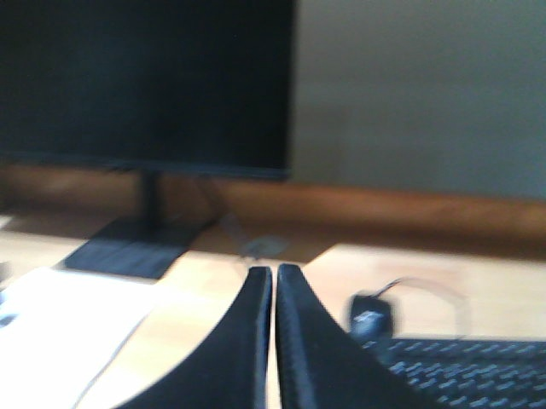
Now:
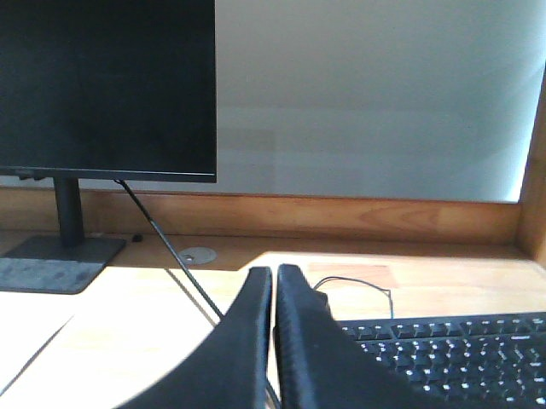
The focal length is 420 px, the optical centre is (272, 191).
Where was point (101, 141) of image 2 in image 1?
[181, 138]
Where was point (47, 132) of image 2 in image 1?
[132, 128]
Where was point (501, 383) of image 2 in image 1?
out of view
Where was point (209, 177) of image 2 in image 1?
[282, 176]
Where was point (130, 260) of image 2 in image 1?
[206, 245]
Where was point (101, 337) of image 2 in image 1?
[180, 325]
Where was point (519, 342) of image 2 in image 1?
out of view
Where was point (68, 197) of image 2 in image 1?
[151, 183]
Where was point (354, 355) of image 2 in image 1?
on the gripper
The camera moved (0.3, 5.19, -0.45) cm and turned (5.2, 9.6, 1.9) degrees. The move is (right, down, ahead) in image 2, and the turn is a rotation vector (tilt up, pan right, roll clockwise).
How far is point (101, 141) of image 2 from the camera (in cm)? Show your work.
Same point in image 1: (181, 138)
Lens distortion: small
Without the rotation = (181, 138) rotated by (-5.2, -9.6, -1.9) degrees = (104, 179)
Parallax in y = 179 - 141 = 38 px
Pixels from centre = 179 - 191 = -12 px
Depth = (focal length × move down - pixels from centre × move ahead) / parallax = (420 × 5.19 - (-12) × (-0.45)) / 38 = (2179.8 - 5.4) / 38 = 2174.4 / 38 = 57.2 cm
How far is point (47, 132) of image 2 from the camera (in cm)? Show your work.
Same point in image 1: (132, 128)
Lens distortion: small
Without the rotation = (132, 128) rotated by (-5.2, -9.6, -1.9) degrees = (49, 170)
Parallax in y = 170 - 132 = 38 px
Pixels from centre = 170 - 191 = -21 px
Depth = (focal length × move down - pixels from centre × move ahead) / parallax = (420 × 5.19 - (-21) × (-0.45)) / 38 = (2179.8 - 9.45) / 38 = 2170.35 / 38 = 57.1 cm
